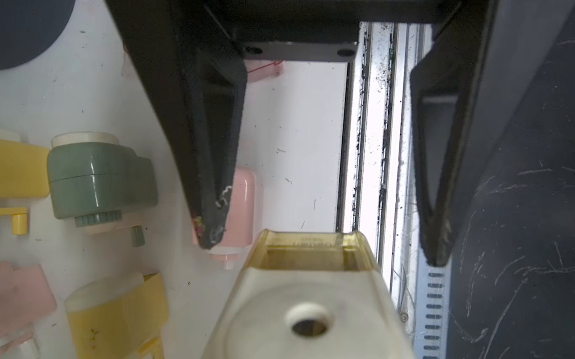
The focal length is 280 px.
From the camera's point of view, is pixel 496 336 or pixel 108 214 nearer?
pixel 108 214

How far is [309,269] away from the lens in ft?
0.287

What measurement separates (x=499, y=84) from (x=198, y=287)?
32.0 centimetres

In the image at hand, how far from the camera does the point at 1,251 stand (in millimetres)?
325

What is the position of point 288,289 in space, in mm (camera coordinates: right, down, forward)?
(1, 27, 72)

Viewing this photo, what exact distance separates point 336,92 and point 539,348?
0.361 meters

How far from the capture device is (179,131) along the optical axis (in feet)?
0.281

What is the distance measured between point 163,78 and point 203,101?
0.012 m

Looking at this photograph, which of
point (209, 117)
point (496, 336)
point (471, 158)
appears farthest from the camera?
point (496, 336)

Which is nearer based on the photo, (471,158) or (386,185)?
(471,158)

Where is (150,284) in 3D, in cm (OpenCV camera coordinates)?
(-13.7, 10.0, 29.3)

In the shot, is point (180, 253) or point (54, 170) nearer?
point (54, 170)

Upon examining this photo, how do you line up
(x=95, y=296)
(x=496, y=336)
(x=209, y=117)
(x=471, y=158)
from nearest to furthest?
1. (x=471, y=158)
2. (x=209, y=117)
3. (x=95, y=296)
4. (x=496, y=336)

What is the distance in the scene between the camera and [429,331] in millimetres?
299

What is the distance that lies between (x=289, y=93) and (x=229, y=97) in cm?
22.6

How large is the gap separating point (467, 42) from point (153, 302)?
0.322m

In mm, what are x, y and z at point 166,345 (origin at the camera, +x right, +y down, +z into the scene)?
(-132, 172, 313)

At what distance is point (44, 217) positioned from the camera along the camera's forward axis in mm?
325

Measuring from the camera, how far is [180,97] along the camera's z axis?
0.266 ft

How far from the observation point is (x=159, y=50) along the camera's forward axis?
0.252ft

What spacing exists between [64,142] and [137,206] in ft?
0.248

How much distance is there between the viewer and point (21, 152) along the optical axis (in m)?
0.294

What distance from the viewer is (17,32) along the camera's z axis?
299 mm
